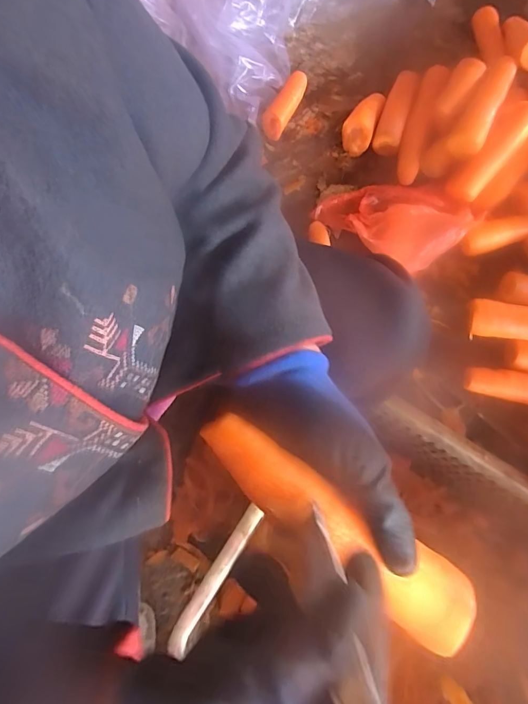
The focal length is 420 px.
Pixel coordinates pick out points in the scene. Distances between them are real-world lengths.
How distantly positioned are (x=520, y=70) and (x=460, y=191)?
0.218m

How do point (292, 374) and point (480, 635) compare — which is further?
point (480, 635)

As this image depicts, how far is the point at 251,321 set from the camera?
28.6cm

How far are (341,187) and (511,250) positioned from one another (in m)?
0.240

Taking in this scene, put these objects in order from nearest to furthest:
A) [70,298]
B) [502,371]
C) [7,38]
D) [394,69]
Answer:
[7,38] → [70,298] → [502,371] → [394,69]

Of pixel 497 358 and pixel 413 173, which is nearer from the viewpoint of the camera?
pixel 497 358

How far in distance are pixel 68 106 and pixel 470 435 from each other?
0.493 m

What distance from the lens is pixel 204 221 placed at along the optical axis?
29.4 cm

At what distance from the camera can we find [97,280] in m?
0.201

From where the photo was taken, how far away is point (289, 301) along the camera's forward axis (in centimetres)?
29.2

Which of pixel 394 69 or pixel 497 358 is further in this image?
pixel 394 69

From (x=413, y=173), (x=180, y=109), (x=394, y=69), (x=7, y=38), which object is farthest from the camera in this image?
(x=394, y=69)

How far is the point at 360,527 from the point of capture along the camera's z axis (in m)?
0.269

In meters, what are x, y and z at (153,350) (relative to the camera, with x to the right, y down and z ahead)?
(-0.067, -0.007, 0.276)

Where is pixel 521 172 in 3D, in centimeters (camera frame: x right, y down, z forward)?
(34.3, -24.2, 49.0)

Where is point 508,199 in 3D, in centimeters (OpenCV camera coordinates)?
(32.9, -20.9, 50.2)

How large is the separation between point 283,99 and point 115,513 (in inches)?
22.20

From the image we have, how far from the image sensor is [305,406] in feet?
0.914

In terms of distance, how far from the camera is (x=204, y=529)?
0.731 meters

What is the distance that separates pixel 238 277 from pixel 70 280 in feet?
0.397

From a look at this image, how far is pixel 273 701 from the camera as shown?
21.5 cm

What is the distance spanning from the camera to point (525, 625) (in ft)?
2.127

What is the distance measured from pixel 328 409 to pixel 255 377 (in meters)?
0.054
